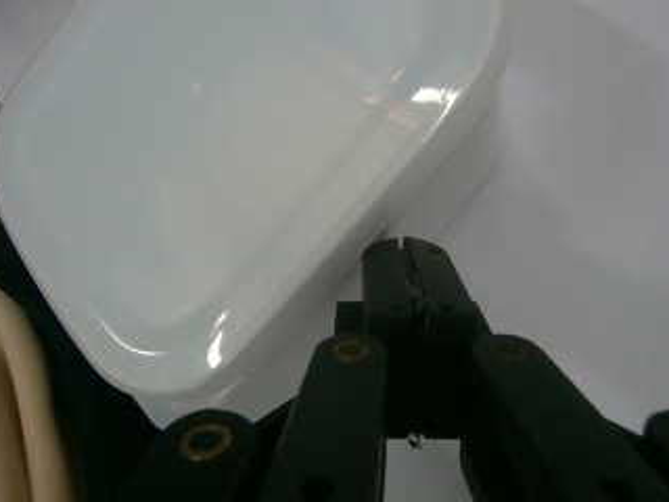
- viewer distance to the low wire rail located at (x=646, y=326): low wire rail not visible
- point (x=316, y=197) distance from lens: 129 millimeters
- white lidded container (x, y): (x=235, y=178)
